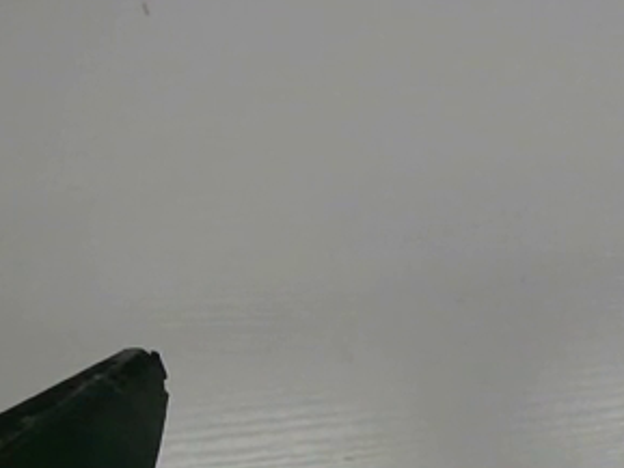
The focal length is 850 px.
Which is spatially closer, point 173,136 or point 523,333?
point 523,333

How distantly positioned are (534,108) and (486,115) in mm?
22

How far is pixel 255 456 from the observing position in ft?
1.093

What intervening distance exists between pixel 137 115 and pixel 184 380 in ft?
0.402

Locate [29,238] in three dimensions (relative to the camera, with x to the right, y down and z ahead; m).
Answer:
(-0.117, 0.002, 0.374)

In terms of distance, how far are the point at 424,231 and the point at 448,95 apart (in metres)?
0.067

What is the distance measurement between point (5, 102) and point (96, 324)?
0.372 ft

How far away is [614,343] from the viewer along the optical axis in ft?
1.103

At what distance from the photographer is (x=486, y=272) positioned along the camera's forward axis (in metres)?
0.352

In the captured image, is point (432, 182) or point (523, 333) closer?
point (523, 333)

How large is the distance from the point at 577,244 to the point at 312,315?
11.7cm

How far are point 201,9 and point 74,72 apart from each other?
0.210 ft

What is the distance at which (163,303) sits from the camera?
1.177ft

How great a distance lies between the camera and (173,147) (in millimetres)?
384

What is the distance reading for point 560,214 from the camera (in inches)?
14.12

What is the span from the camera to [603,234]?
0.354 metres

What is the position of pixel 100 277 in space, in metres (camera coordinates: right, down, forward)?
(-0.086, 0.018, 0.365)

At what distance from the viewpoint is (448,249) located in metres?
0.357

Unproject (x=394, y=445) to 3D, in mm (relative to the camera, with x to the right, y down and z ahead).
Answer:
(33, 84, 330)

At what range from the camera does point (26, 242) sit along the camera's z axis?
37.3 cm
